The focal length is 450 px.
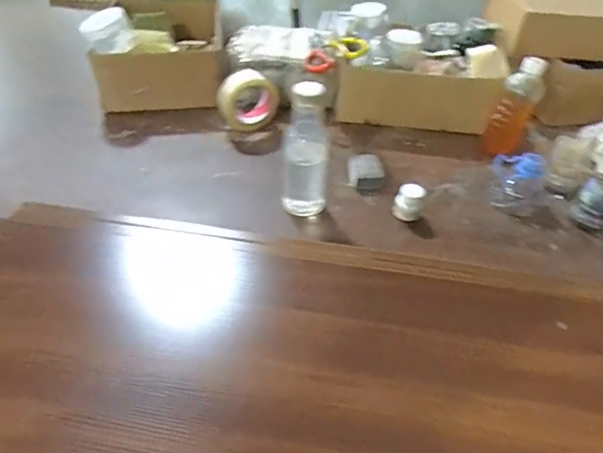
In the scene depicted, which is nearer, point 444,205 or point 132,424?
point 132,424

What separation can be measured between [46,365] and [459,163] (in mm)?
694

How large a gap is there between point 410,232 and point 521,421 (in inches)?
13.62

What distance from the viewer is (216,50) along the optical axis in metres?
0.882

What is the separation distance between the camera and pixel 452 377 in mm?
463

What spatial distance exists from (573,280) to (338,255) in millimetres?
306

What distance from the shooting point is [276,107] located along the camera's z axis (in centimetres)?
87.1

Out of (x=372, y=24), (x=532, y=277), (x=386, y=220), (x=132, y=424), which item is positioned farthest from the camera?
(x=372, y=24)

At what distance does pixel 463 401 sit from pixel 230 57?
74.8cm

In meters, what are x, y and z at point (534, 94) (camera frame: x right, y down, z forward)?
(0.389, -0.221, 0.755)

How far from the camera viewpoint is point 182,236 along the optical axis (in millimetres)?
598

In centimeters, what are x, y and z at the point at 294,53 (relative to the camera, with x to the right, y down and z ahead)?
(-1.5, -38.6, 100.8)

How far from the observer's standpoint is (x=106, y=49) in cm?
84.8

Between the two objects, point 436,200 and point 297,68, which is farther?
point 297,68

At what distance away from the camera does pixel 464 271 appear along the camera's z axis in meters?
0.566

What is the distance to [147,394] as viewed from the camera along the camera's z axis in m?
0.435

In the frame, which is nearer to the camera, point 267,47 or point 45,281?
point 45,281

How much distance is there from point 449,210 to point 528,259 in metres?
0.153

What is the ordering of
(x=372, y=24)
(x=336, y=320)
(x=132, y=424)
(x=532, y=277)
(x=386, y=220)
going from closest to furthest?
1. (x=132, y=424)
2. (x=336, y=320)
3. (x=532, y=277)
4. (x=386, y=220)
5. (x=372, y=24)

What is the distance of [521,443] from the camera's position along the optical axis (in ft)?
1.372

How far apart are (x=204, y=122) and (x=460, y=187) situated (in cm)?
50.5

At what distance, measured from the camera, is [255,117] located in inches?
34.38

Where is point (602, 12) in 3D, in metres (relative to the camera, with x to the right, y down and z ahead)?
(0.576, -0.410, 0.863)
